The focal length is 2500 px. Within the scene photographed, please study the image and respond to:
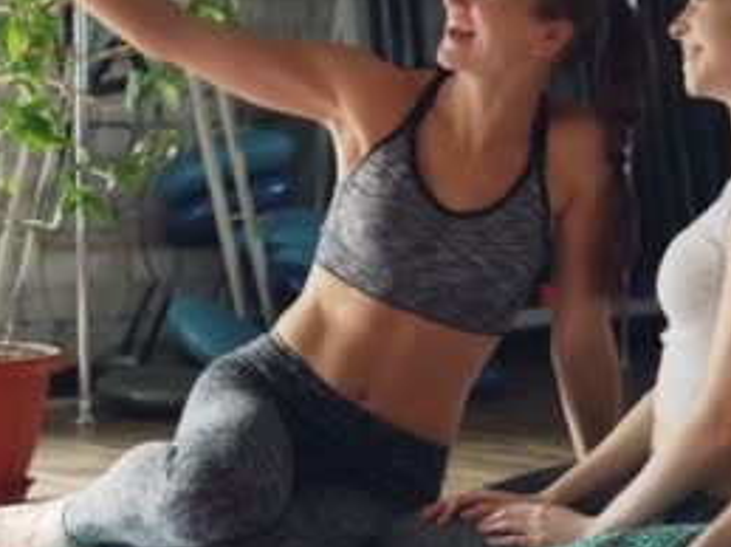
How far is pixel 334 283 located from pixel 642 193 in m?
3.59

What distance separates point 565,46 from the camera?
3.18m

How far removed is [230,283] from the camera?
572 cm

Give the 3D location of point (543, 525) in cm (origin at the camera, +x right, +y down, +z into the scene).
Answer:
(22, 31, 306)

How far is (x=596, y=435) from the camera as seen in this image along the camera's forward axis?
10.7 ft

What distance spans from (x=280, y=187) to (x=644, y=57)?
2680 millimetres

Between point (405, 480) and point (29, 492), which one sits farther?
point (29, 492)

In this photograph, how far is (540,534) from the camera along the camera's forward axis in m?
3.07

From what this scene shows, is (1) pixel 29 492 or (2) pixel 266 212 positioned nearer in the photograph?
(1) pixel 29 492

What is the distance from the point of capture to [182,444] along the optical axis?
10.4 feet

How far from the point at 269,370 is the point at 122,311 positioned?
2.64 meters

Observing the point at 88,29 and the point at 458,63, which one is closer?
the point at 458,63

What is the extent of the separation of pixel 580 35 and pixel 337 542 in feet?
2.35

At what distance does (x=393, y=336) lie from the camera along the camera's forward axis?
3.19 metres

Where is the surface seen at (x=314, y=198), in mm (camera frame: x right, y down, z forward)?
(-126, -186, 6197)

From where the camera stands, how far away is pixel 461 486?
4419mm

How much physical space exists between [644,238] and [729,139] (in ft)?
1.60

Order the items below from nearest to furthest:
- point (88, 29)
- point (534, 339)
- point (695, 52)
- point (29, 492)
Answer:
point (695, 52), point (29, 492), point (88, 29), point (534, 339)

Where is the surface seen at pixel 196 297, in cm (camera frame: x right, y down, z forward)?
(-38, 5, 565)

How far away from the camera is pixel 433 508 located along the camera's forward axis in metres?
3.18

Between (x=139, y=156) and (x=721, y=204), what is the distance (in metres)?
1.64

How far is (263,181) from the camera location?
19.1 ft

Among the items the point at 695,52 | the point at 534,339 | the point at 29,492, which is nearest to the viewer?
the point at 695,52
